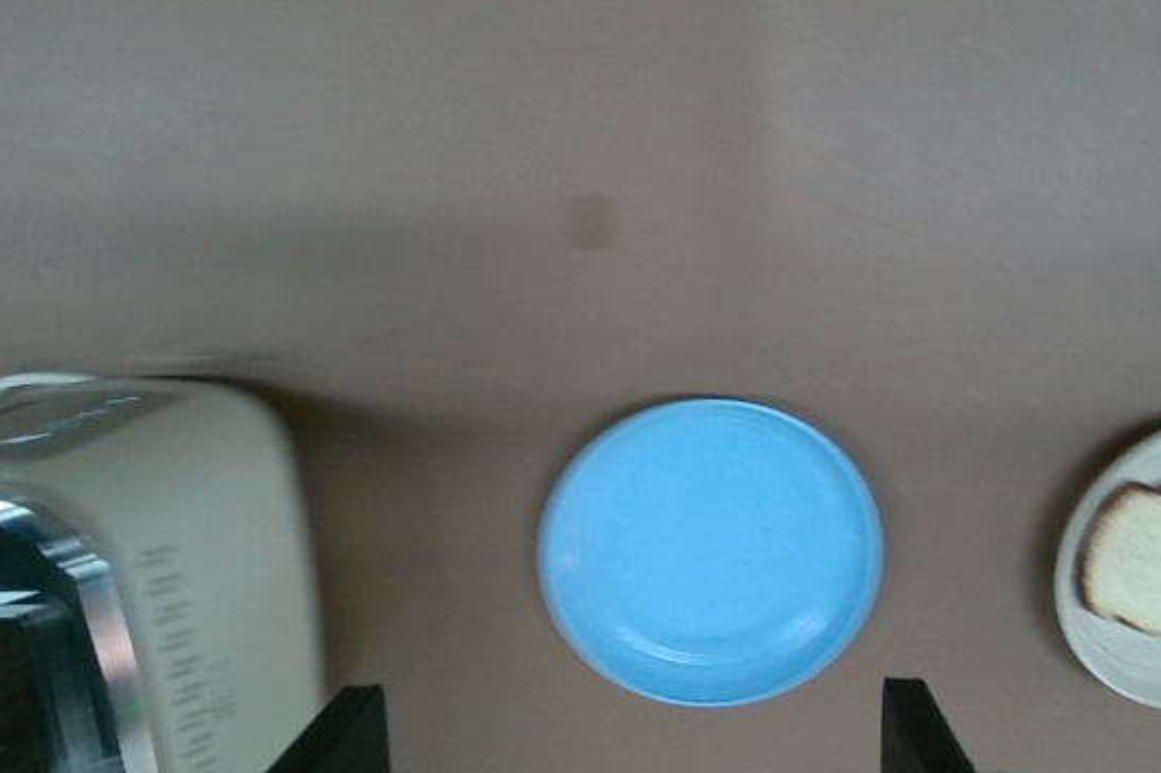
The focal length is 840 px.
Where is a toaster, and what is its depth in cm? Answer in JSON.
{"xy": [156, 590], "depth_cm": 34.5}
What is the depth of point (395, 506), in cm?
50.2
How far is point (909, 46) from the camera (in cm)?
45.1
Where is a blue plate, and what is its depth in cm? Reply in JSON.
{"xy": [713, 543], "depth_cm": 50.9}
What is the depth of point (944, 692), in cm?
54.9
